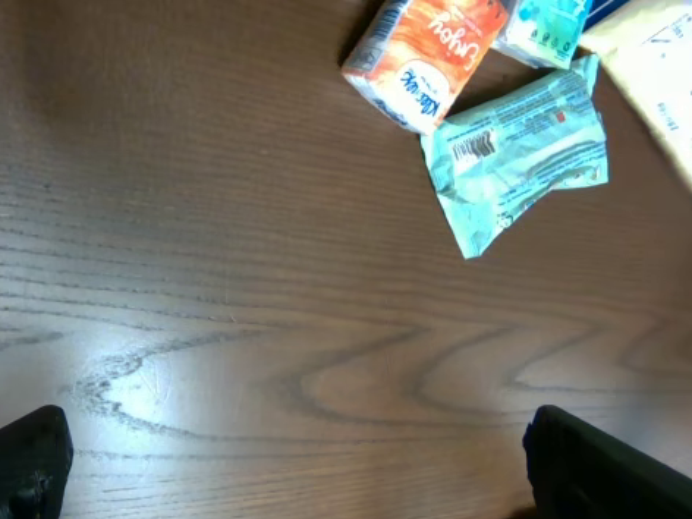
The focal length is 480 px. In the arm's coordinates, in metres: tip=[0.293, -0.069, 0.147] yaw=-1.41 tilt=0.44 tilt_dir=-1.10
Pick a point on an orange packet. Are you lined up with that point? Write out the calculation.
Orange packet: pixel (425, 43)
Where the gripper would land: (160, 238)
Offset right in the picture ~ 0.121 m
Offset up in the picture ~ 0.089 m
Picture right, in the arm's axes = (cos(yaw), sin(yaw)) = (cos(-1.41), sin(-1.41)) = (0.160, -0.987)
Picture up, in the arm's axes = (-sin(yaw), cos(yaw)) = (0.987, 0.160)
Move = offset right * picture right + offset up * picture up = 0.121 * (0.160, -0.987) + 0.089 * (0.987, 0.160) = (0.107, -0.105) m
New position = tip + move = (0.293, -0.069) + (0.107, -0.105) = (0.400, -0.174) m
Length of the move = sqrt(0.107**2 + (-0.105)**2) = 0.150 m
Lined up (within 0.02 m)? 0.150 >= 0.02, so no
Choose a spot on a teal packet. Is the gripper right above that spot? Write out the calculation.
Teal packet: pixel (516, 148)
Where the gripper would land: (160, 238)
Offset right in the picture ~ 0.189 m
Offset up in the picture ~ 0.040 m
Picture right, in the arm's axes = (cos(yaw), sin(yaw)) = (cos(-1.41), sin(-1.41)) = (0.160, -0.987)
Picture up, in the arm's axes = (-sin(yaw), cos(yaw)) = (0.987, 0.160)
Move = offset right * picture right + offset up * picture up = 0.189 * (0.160, -0.987) + 0.040 * (0.987, 0.160) = (0.070, -0.180) m
New position = tip + move = (0.293, -0.069) + (0.070, -0.180) = (0.363, -0.249) m
Length of the move = sqrt(0.070**2 + (-0.180)**2) = 0.193 m
Lined up (within 0.02 m)? 0.193 >= 0.02, so no
